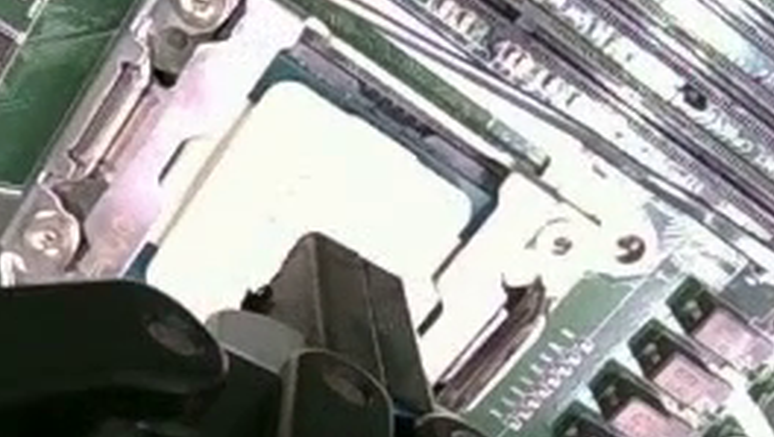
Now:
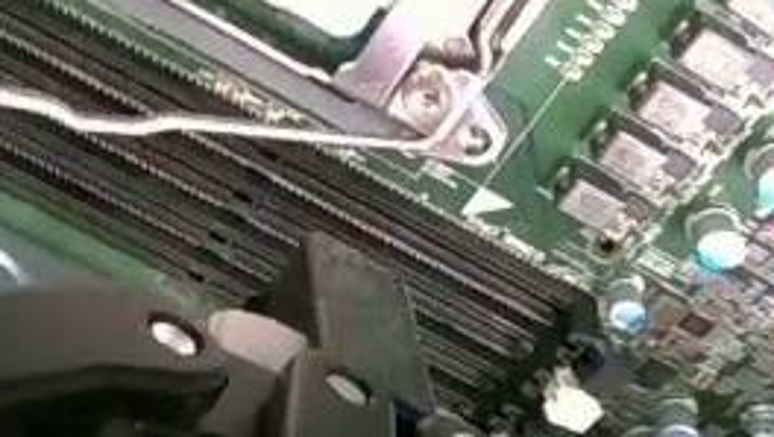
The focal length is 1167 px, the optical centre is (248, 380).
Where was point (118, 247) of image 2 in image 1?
out of view
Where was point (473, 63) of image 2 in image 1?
hidden
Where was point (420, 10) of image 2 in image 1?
hidden
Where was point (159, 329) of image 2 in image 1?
on the gripper
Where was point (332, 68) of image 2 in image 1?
hidden
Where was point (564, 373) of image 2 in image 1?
out of view
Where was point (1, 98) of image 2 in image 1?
out of view
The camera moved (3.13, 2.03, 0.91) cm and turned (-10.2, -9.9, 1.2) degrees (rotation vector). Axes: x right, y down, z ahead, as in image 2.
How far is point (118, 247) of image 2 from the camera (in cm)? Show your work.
In image 1: out of view, so can't triangulate
Depth ~ 22.7 cm
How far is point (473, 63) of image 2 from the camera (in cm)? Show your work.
In image 1: hidden, so can't triangulate
Depth ~ 18.9 cm
